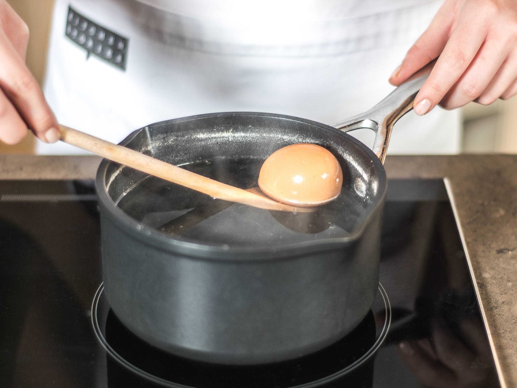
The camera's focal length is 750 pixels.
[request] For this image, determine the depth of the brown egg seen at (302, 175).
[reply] 53.5 cm
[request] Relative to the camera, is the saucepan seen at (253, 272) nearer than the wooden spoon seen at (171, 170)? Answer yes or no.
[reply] yes
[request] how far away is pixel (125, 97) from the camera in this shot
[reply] 76.6 cm
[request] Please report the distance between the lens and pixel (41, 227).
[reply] 58.6 cm
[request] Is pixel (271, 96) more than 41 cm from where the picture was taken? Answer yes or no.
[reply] yes
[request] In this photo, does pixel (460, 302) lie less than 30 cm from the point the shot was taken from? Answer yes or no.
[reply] no
